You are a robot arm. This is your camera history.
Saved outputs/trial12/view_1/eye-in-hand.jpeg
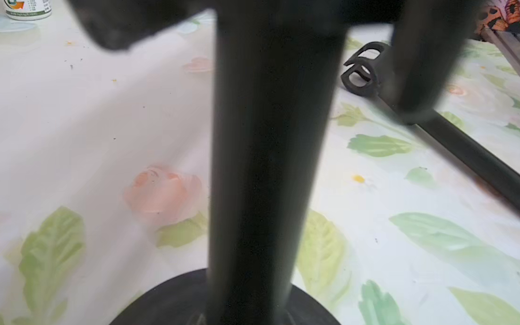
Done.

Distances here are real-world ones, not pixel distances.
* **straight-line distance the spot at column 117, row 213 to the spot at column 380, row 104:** 246 millimetres
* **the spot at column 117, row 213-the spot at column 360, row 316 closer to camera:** The spot at column 360, row 316
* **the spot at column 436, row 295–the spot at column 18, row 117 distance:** 297 millimetres
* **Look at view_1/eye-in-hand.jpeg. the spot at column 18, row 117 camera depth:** 234 millimetres
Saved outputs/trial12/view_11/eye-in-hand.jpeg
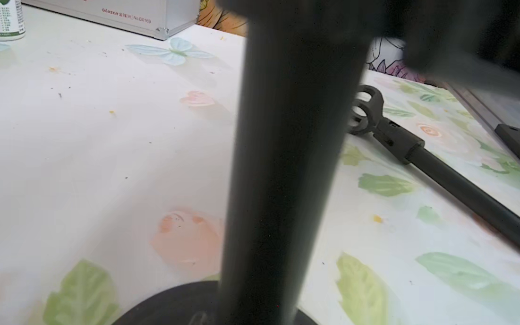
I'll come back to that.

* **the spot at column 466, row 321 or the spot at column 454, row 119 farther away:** The spot at column 454, row 119
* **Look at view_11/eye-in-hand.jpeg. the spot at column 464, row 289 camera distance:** 195 millimetres
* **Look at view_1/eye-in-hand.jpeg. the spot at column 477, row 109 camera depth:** 319 millimetres
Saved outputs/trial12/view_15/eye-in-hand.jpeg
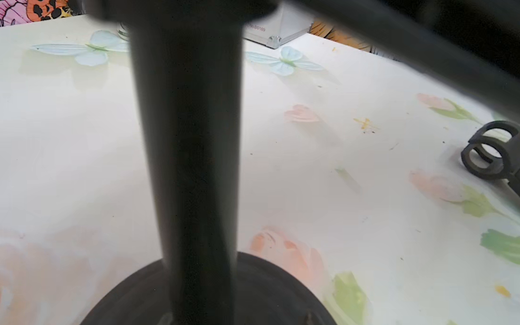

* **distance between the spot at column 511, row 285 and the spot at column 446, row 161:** 124 millimetres
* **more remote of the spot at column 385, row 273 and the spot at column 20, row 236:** The spot at column 385, row 273
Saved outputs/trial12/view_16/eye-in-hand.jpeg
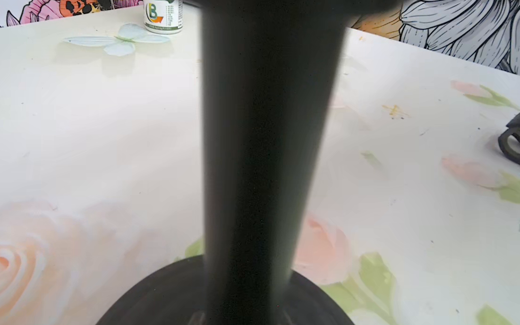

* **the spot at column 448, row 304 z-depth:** 161 millimetres
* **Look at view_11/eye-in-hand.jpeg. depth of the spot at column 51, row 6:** 451 millimetres
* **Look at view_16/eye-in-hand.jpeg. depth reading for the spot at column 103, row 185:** 190 millimetres
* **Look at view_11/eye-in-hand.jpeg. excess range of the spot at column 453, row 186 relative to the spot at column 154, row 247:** 95 millimetres
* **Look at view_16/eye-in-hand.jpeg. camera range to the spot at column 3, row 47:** 317 millimetres
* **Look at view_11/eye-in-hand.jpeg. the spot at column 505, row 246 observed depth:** 237 millimetres
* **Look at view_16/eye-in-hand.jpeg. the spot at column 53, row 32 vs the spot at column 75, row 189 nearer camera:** The spot at column 75, row 189
